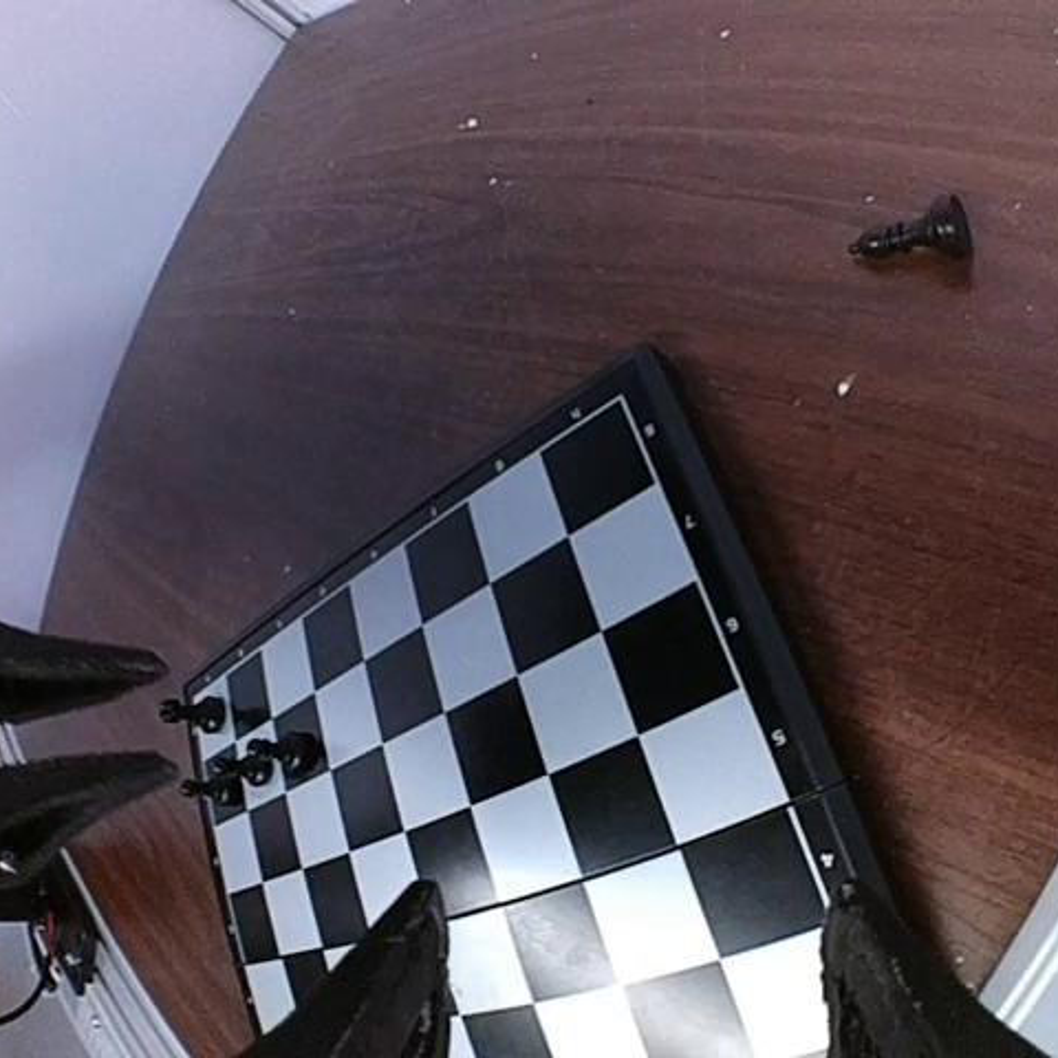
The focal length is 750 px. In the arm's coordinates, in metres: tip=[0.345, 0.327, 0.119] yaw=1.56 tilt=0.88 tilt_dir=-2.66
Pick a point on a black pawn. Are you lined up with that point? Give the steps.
Black pawn: pixel (944, 230)
Spot straight below the gripper: (822, 849)
Offset right in the picture ≈ 0.055 m
Offset up in the picture ≈ 0.165 m
Picture right, in the arm's axes = (cos(yaw), sin(yaw)) = (cos(1.56), sin(1.56)) = (0.011, 1.000)
Picture up, in the arm's axes = (-sin(yaw), cos(yaw)) = (-1.000, 0.011)
Move = offset right * picture right + offset up * picture up = 0.055 * (0.011, 1.000) + 0.165 * (-1.000, 0.011) = (-0.164, 0.057) m
New position = tip + move = (0.345, 0.327) + (-0.164, 0.057) = (0.181, 0.384) m
Distance to move = sqrt((-0.164)^2 + 0.057^2) = 0.174 m
Lined up (within 0.02 m)? 0.174 >= 0.02, so no
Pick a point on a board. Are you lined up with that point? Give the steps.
Board: pixel (547, 684)
Spot straight below the gripper: (822, 849)
Offset right in the picture ≈ -0.079 m
Offset up in the picture ≈ 0.048 m
Picture right, in the arm's axes = (cos(yaw), sin(yaw)) = (cos(1.56), sin(1.56)) = (0.011, 1.000)
Picture up, in the arm's axes = (-sin(yaw), cos(yaw)) = (-1.000, 0.011)
Move = offset right * picture right + offset up * picture up = -0.079 * (0.011, 1.000) + 0.048 * (-1.000, 0.011) = (-0.049, -0.078) m
New position = tip + move = (0.345, 0.327) + (-0.049, -0.078) = (0.296, 0.249) m
Distance to move = sqrt((-0.049)^2 + (-0.078)^2) = 0.092 m
Lined up (within 0.02 m)? 0.092 >= 0.02, so no
